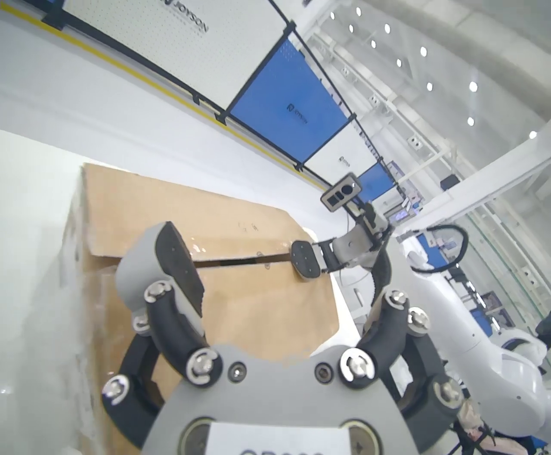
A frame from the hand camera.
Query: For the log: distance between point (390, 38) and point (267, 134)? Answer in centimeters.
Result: 520.2 centimeters
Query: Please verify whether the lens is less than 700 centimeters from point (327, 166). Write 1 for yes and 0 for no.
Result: 1
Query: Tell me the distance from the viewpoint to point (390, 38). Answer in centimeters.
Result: 493.0 centimeters
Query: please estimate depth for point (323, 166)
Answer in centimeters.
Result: 366.2 centimeters
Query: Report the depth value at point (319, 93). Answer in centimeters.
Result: 246.6 centimeters
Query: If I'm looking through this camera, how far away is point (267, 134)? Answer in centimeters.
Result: 275.3 centimeters
